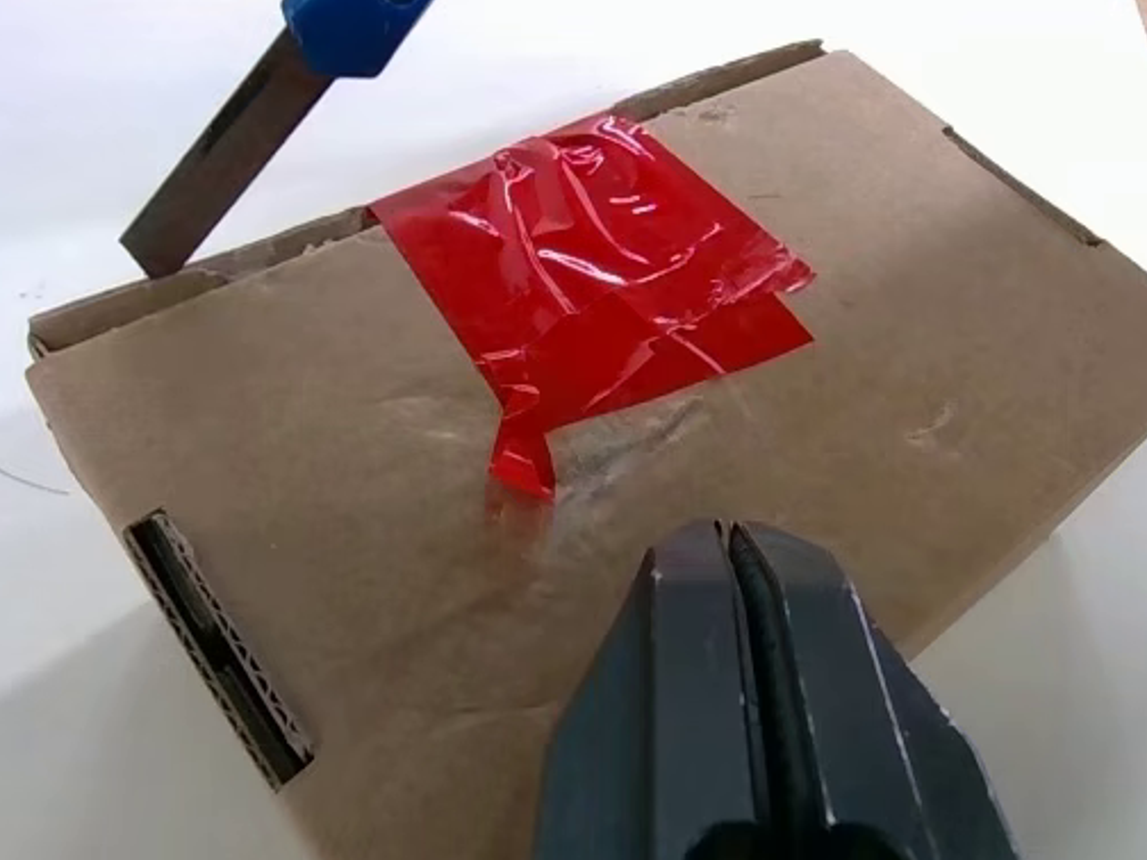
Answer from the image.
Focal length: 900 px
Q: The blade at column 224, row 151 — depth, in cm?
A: The depth is 12.3 cm.
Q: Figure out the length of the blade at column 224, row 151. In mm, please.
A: 38 mm end to end.
